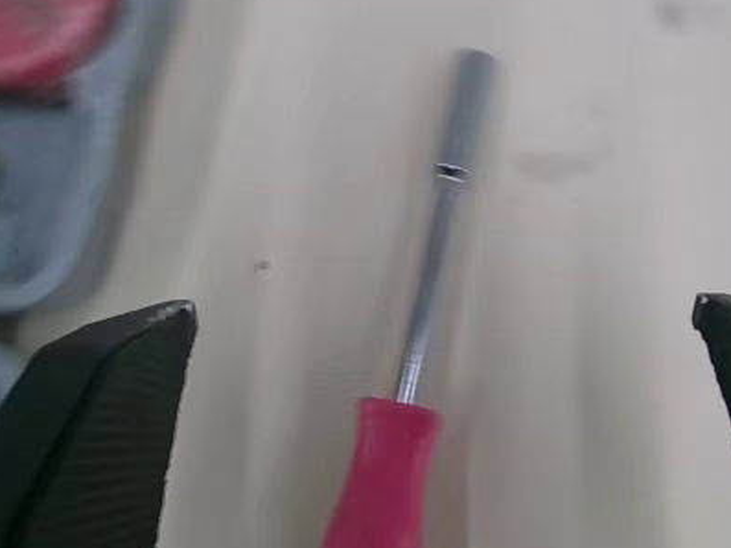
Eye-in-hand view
Input: For this image, determine the depth of point (126, 41). In millimeters, please.
Output: 176
Input: Checking: how far is point (229, 499) from point (126, 41) in millimeters?
Output: 113
Input: does point (315, 149) exceed 400 millimetres in distance from the camera
Output: no
Input: What is the true 3D distance from point (698, 322) to point (315, 149) in millimeters?
Output: 108
Input: Check whether the distance from the camera to point (698, 322) is below 80 millimetres.
Output: no
Input: Give the depth of point (41, 217) relative to the camera. In millimeters, please.
Output: 176
Input: Which one is closer to the lens, point (396, 260) or point (341, 521), in this image?
Output: point (341, 521)
